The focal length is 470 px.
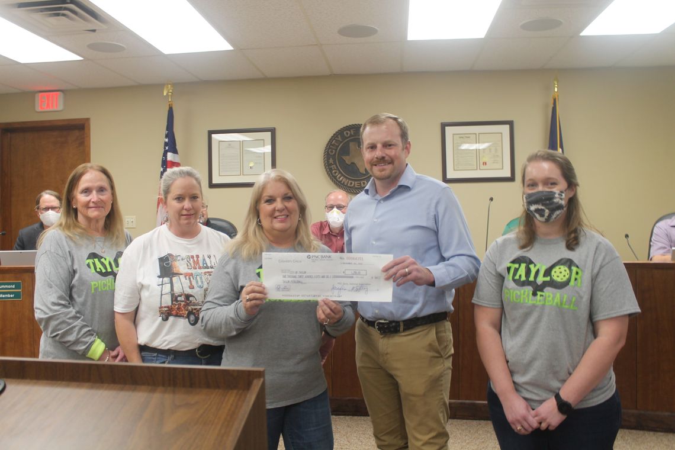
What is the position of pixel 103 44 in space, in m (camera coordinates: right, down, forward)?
(-1.88, -1.44, 3.77)

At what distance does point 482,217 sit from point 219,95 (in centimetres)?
293

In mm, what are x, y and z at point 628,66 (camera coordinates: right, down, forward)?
(2746, -1495, 4441)

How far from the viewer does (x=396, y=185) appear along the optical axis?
5.65ft

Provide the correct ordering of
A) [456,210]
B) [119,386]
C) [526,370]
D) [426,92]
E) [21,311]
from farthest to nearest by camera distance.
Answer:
[426,92] > [21,311] > [456,210] > [526,370] > [119,386]

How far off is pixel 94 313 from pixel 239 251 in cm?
63

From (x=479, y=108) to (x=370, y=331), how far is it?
3515mm

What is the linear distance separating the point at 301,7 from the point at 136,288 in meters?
2.34

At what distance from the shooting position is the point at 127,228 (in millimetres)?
5027

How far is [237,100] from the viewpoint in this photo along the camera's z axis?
483 centimetres

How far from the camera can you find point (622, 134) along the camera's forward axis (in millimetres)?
4496

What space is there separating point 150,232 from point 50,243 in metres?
0.37

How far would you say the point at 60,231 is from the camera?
1752mm

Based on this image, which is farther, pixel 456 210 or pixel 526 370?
pixel 456 210

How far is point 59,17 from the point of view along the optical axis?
10.8 ft

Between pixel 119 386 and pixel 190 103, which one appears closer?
pixel 119 386

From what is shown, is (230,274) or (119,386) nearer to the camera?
(119,386)

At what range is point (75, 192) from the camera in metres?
1.80

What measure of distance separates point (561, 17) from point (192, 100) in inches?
136

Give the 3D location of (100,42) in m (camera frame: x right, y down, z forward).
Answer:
(-1.87, -1.44, 3.73)

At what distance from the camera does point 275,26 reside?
3453mm

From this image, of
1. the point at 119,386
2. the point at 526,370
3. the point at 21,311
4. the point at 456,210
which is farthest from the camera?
the point at 21,311

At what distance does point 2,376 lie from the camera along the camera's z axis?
0.94m
